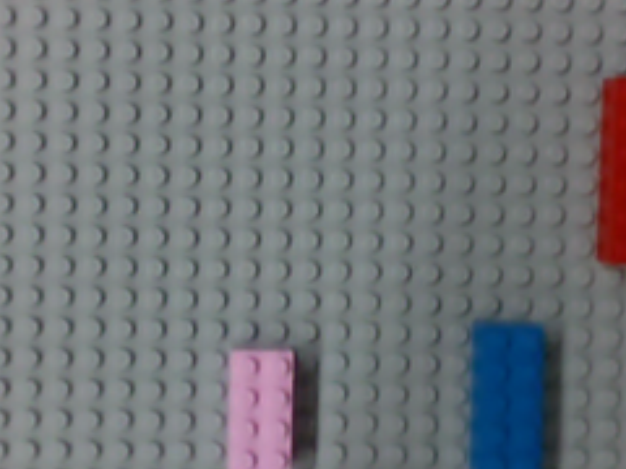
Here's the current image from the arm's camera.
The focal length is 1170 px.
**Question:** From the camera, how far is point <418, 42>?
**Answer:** Close to 0.302 m.

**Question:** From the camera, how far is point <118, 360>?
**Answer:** Close to 0.297 m.

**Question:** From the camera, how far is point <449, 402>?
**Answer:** Close to 0.308 m.

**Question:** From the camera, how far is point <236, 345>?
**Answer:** Close to 0.301 m.

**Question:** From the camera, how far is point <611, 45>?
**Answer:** Close to 0.307 m.

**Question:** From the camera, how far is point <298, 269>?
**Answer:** Close to 0.301 m.

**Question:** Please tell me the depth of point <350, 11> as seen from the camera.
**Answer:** The depth is 0.300 m.

